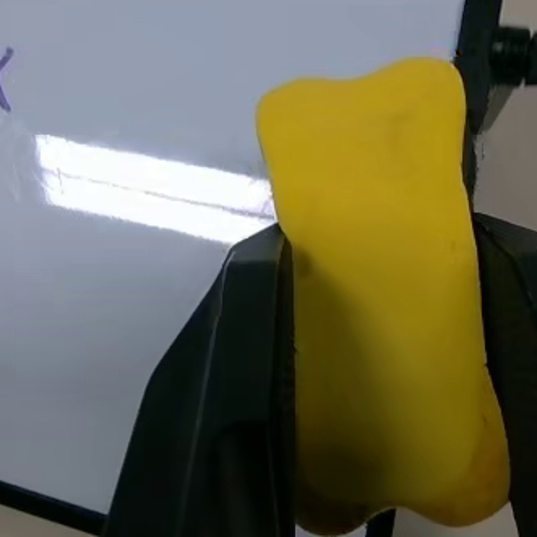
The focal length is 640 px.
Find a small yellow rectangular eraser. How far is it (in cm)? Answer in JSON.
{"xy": [382, 284], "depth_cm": 8.7}
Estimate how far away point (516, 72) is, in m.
0.15
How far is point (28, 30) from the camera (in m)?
0.17
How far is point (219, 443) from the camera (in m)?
0.06
